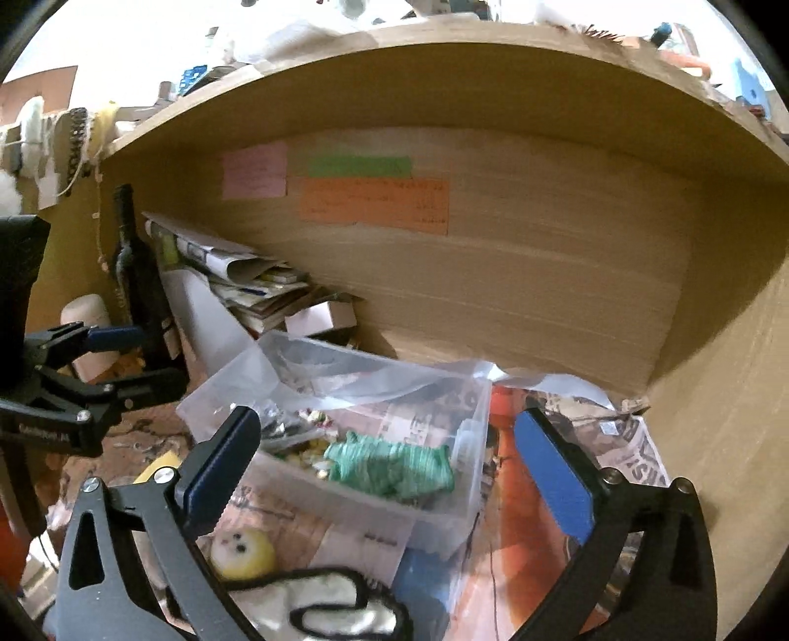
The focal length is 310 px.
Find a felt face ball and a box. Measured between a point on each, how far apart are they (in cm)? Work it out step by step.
Felt face ball: pixel (242, 555), depth ≈ 14.4 cm
Box: pixel (333, 314), depth ≈ 37.1 cm
Difference across the image ≈ 17.2 cm
Depth difference = 37.1 − 14.4 = 22.7 cm
Total distance = √(difference across the image² + depth difference²) = √(17.2² + 22.7²) = 28.5 cm
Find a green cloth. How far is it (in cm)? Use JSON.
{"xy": [368, 464], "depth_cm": 23.4}
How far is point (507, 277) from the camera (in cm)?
33.6
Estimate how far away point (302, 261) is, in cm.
43.5
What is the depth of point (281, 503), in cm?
22.3
